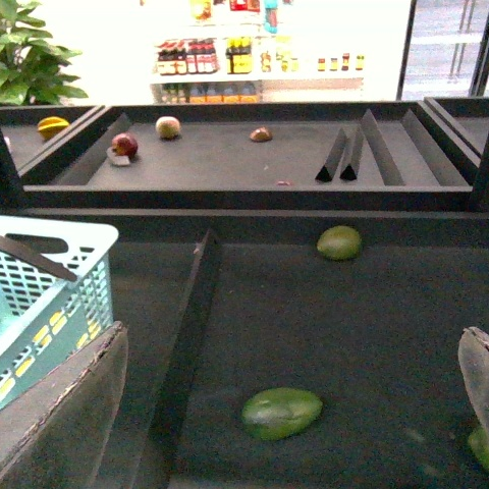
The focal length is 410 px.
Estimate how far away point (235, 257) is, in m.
0.837
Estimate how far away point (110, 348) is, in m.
0.087
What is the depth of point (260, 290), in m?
0.747
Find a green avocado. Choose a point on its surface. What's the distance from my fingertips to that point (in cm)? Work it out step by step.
Where the fingertips would meet: pixel (291, 340), depth ~ 10.0 cm
Green avocado: pixel (282, 414), depth ~ 49.6 cm
Forward = object depth - fingertip depth = 49.6 - 10.0 = 39.6 cm
Right of the fingertips ~ 2.0 cm
Down from the fingertips ~ 18.0 cm
Total distance = sqrt(forward**2 + right**2 + down**2) = sqrt(39.6**2 + 2.0**2 + 18.0**2) = 43.5 cm
